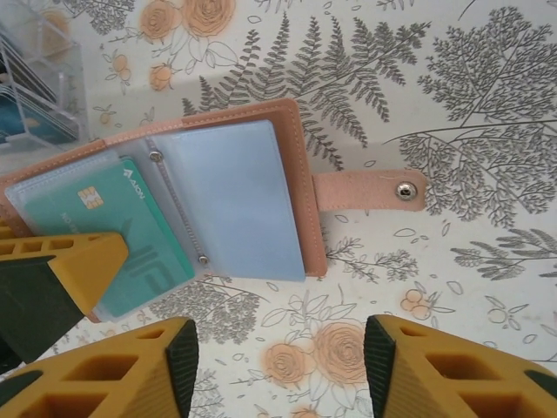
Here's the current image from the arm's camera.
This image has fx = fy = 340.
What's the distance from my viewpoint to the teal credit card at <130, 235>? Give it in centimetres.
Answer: roughly 18.7 centimetres
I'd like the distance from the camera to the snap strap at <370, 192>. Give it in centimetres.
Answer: roughly 17.4 centimetres
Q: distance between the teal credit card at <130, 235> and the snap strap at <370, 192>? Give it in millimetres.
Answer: roughly 130 millimetres
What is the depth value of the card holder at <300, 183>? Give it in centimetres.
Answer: roughly 17.4 centimetres
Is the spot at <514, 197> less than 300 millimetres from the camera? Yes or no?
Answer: yes
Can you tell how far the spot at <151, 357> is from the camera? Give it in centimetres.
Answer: roughly 6.9 centimetres
